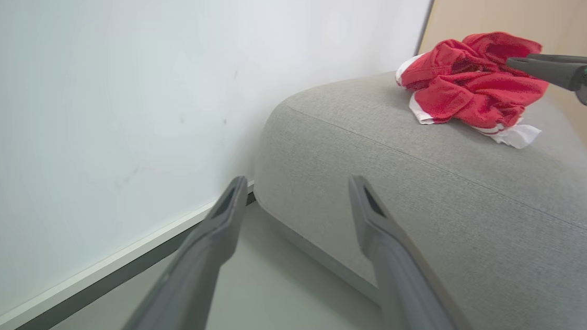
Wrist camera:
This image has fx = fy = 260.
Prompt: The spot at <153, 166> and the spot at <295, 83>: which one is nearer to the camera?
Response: spot at <153, 166>

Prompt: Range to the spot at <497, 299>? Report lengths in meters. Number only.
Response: 0.267

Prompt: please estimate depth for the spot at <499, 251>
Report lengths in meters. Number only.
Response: 0.263

